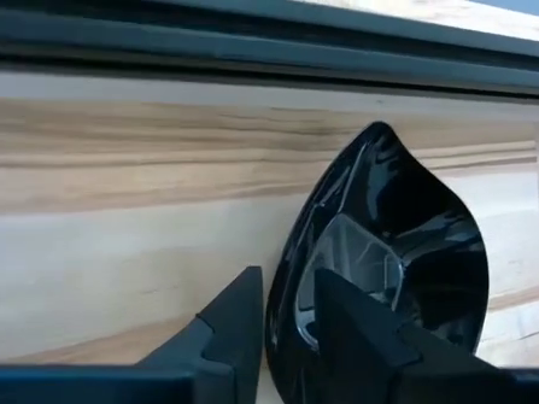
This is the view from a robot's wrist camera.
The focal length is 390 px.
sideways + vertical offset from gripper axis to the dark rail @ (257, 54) 1.1 centimeters left, 6.2 centimeters up
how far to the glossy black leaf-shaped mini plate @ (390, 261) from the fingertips 4.7 centimeters
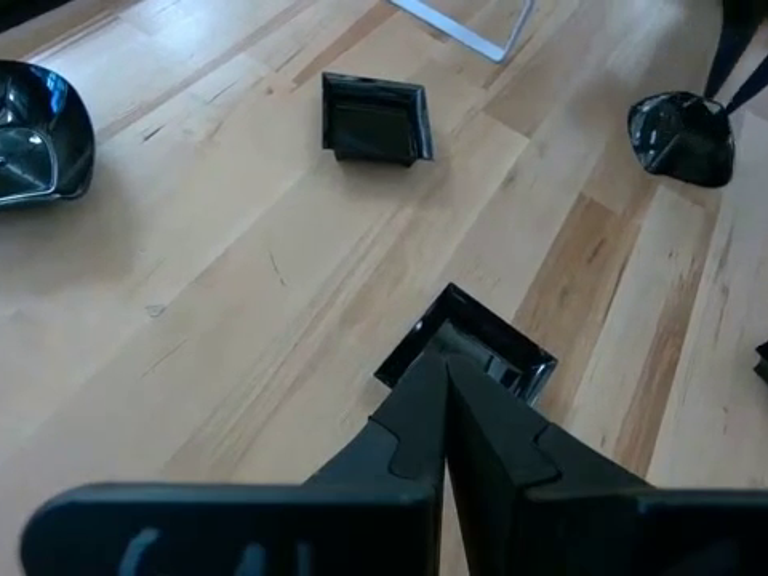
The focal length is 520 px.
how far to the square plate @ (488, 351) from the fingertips 14.0 centimeters
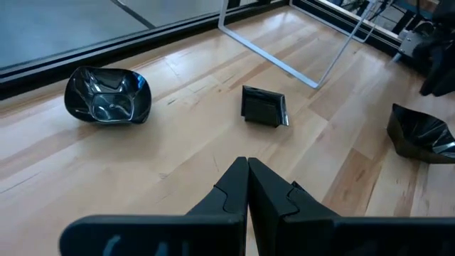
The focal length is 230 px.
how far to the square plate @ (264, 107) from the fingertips 21.8 centimeters
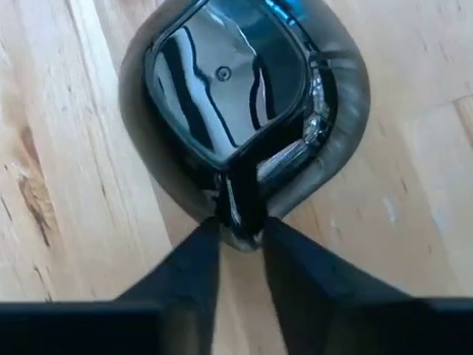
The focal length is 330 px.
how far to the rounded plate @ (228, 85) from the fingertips 4.6 centimeters
